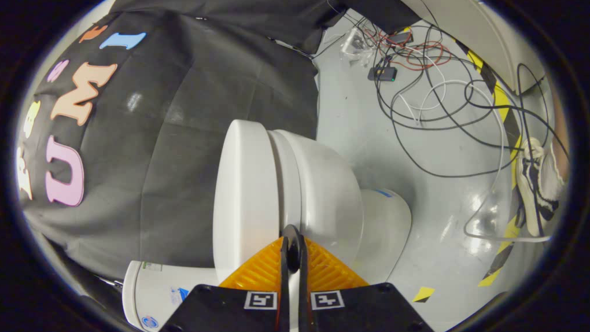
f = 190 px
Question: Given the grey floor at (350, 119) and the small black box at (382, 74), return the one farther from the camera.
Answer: the grey floor

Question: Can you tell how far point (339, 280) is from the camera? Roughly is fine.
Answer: 0.08 meters

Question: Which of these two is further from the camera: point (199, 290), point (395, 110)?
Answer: point (395, 110)

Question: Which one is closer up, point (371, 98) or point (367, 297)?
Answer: point (367, 297)

